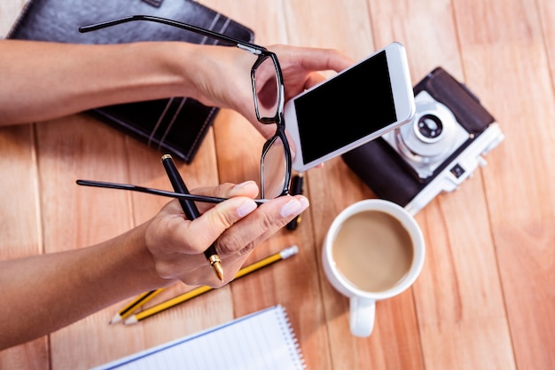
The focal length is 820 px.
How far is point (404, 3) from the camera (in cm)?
85.9
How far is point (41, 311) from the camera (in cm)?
71.2
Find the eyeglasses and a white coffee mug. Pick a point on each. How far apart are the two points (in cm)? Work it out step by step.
Eyeglasses: at (262, 107), depth ≈ 73.0 cm
White coffee mug: at (371, 257), depth ≈ 79.2 cm
Offset across the image ≈ 17.4 cm
Depth offset = 79.2 - 73.0 = 6.2 cm
Total distance = √(offset across the image² + depth offset²) = √(17.4² + 6.2²) = 18.5 cm
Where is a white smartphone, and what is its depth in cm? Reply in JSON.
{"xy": [350, 107], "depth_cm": 67.8}
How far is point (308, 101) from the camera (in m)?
0.708
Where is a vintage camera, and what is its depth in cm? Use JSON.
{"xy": [429, 145], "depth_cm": 77.8}
